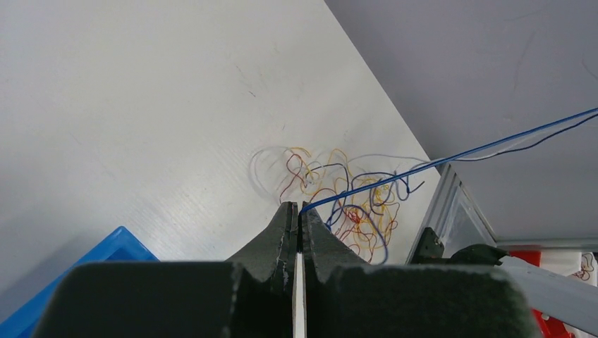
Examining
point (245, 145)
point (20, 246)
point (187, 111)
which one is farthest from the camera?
point (245, 145)

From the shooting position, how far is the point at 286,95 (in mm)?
466

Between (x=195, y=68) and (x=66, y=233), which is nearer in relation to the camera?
(x=66, y=233)

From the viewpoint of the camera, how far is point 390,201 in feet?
1.833

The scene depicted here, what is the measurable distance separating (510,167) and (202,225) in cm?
68.0

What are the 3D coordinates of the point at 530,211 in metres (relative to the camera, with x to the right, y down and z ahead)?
(0.550, 0.096, 0.732)

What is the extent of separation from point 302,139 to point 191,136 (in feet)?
0.543

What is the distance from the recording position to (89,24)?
329mm

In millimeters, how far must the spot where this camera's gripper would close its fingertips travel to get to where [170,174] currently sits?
251

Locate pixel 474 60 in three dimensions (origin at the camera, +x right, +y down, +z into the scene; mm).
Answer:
(332, -217, 588)

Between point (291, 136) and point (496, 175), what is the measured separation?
0.547 metres

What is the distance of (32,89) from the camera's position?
290mm

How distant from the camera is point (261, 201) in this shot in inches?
16.12

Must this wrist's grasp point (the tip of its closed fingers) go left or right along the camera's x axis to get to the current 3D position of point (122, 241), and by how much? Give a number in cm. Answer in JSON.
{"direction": "left", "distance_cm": 12.7}

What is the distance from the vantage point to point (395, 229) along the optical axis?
55.1cm

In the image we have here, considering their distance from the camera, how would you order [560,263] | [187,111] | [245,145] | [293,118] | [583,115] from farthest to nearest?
[560,263], [583,115], [293,118], [245,145], [187,111]

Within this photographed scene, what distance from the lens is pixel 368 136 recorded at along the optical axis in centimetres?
55.8

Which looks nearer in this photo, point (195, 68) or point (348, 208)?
point (195, 68)

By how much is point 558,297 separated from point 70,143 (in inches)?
25.29

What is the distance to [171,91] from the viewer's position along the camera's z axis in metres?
0.368

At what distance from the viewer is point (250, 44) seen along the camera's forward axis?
0.446m

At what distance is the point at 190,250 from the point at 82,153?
0.489 ft

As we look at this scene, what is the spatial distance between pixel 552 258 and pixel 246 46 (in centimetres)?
87.2

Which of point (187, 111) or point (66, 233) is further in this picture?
point (187, 111)

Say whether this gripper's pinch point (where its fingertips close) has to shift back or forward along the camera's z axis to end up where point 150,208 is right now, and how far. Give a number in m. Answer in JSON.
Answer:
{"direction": "forward", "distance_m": 0.181}

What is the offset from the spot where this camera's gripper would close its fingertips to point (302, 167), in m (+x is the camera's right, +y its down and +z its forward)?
(0.000, -0.025, 0.309)

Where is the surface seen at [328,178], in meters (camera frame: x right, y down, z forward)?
(0.039, 0.010, 0.483)
